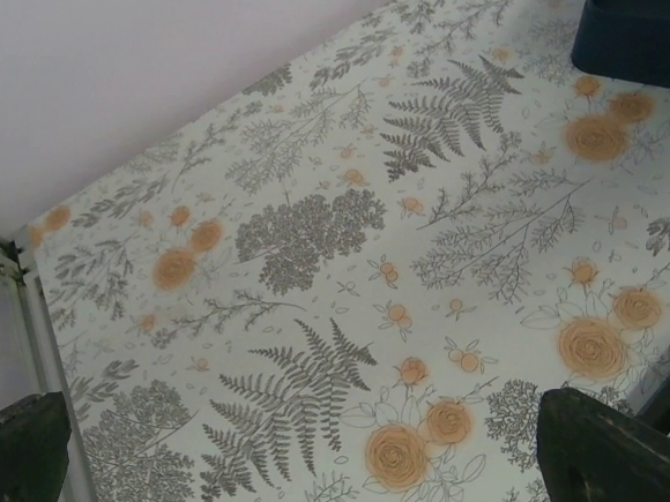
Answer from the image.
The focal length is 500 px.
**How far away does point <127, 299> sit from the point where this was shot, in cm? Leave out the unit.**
42.7

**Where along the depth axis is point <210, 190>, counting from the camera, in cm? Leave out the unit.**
46.4

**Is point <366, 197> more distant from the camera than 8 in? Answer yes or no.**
yes

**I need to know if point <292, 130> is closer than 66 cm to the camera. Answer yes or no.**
yes

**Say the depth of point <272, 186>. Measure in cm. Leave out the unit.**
45.3

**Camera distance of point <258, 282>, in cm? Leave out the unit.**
41.1

